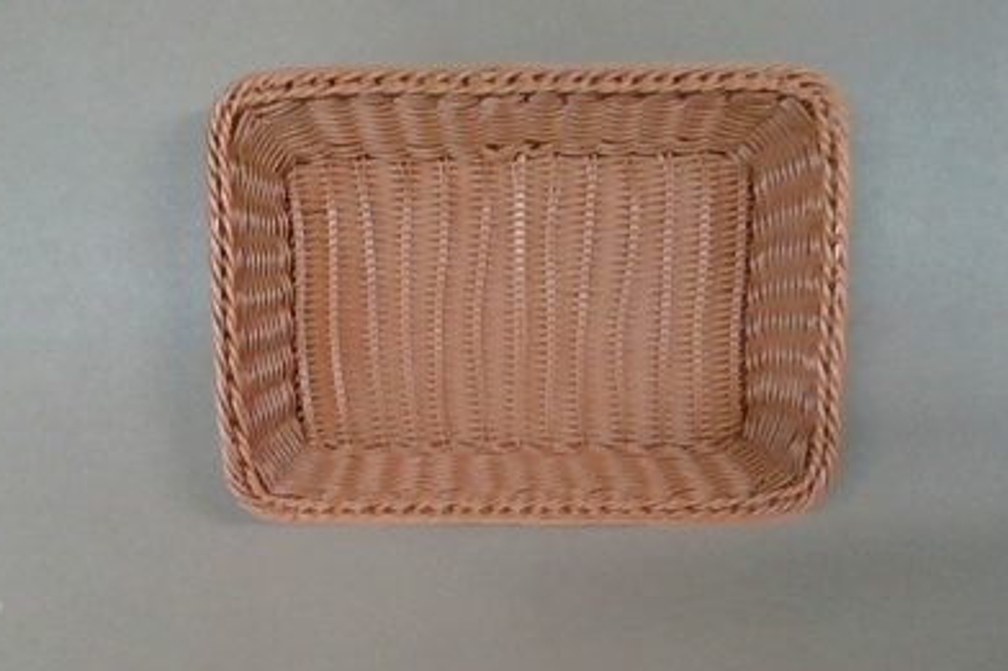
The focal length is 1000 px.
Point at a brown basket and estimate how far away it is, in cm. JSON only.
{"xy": [515, 291], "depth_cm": 60.7}
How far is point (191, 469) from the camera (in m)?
0.633
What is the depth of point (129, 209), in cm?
60.9
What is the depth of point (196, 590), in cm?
64.5
